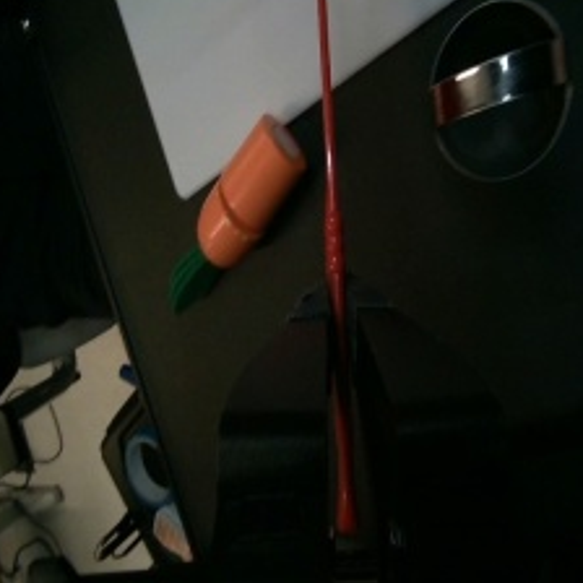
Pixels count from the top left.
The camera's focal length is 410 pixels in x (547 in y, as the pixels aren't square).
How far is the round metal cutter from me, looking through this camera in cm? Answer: about 13.4 cm
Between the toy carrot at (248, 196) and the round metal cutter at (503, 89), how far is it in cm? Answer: about 14.2 cm
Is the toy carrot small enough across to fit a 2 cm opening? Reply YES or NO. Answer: NO
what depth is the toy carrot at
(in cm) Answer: about 23.2 cm
